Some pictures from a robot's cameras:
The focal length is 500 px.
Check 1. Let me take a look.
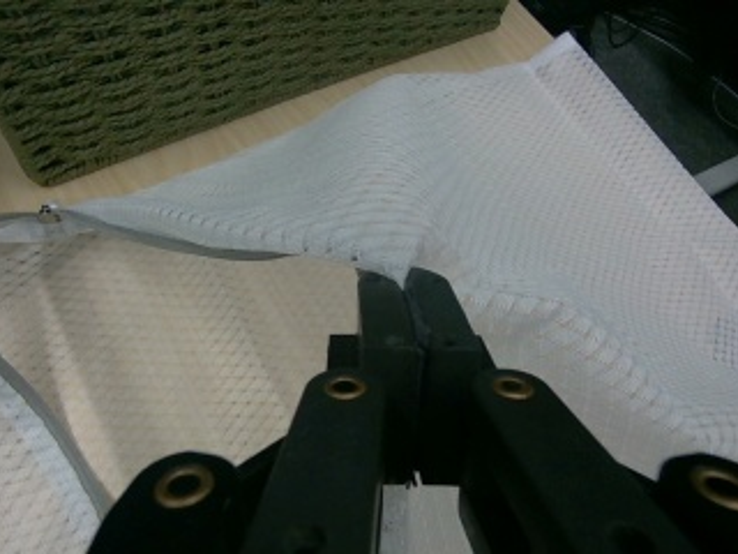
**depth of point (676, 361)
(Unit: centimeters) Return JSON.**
{"answer_cm": 28.7}

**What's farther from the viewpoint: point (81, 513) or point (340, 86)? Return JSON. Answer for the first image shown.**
{"answer": "point (340, 86)"}

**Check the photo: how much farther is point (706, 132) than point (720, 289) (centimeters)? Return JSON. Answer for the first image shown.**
{"answer_cm": 112.7}

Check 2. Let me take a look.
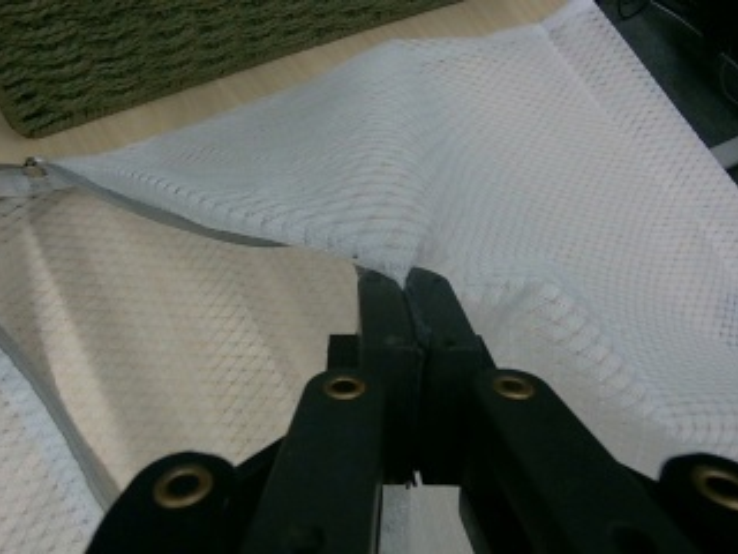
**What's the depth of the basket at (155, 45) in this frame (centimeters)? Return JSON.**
{"answer_cm": 25.2}

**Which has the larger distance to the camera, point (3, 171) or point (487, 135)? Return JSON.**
{"answer": "point (487, 135)"}

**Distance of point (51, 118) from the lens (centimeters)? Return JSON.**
{"answer_cm": 25.3}

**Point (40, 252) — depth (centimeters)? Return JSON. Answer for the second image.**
{"answer_cm": 23.3}

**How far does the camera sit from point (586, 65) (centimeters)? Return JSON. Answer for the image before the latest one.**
{"answer_cm": 37.7}

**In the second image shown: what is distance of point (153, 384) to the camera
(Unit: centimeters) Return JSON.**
{"answer_cm": 22.1}

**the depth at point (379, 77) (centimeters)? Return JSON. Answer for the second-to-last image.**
{"answer_cm": 36.1}

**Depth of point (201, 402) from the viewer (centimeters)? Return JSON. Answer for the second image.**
{"answer_cm": 22.2}

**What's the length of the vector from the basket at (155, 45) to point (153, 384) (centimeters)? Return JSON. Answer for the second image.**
{"answer_cm": 17.0}

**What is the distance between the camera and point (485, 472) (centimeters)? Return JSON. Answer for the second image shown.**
{"answer_cm": 7.1}

